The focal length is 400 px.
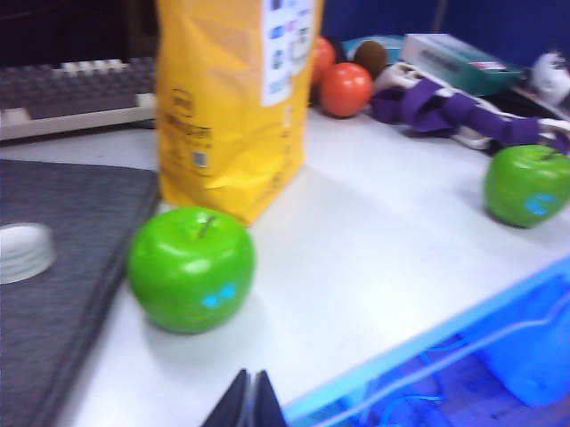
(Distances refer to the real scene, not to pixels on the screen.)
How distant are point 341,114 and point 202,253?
43.3 cm

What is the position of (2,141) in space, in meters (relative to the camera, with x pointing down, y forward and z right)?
(-0.083, 0.463, -0.332)

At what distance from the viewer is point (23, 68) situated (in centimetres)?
52.4

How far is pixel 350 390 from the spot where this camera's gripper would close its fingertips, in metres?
0.17

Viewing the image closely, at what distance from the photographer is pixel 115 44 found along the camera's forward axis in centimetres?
61.7

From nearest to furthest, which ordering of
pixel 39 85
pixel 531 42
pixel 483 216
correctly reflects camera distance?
pixel 483 216 → pixel 39 85 → pixel 531 42

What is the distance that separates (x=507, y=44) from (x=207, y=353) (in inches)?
33.78

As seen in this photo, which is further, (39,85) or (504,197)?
(39,85)

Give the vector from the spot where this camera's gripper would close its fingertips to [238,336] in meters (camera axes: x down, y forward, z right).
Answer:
(0.044, 0.175, -0.027)

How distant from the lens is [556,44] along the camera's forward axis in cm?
74.1

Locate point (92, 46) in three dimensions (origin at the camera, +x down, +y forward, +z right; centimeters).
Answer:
(-25.0, 60.4, -29.8)

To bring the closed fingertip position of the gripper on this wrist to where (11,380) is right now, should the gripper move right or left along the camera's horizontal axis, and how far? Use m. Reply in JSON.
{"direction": "left", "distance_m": 0.134}

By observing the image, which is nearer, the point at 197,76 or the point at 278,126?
the point at 197,76

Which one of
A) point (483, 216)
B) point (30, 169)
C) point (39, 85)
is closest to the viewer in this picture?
point (30, 169)

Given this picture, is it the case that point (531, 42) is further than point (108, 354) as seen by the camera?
Yes

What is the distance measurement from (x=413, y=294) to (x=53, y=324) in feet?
0.81

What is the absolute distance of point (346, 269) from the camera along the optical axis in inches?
13.20

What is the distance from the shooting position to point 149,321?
273mm

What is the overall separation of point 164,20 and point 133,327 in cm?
20.8

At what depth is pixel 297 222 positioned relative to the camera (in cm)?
38.5

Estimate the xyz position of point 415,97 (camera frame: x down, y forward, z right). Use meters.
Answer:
(-0.166, 0.573, 0.173)

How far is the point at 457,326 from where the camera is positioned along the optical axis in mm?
295

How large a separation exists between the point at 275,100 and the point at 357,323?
0.605 ft

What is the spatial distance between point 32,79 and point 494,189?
1.812 ft

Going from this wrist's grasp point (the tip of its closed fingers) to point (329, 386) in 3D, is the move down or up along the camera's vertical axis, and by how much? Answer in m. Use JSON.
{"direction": "down", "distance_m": 0.066}

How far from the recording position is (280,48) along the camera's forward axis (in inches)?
12.01

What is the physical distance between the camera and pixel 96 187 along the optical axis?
0.36m
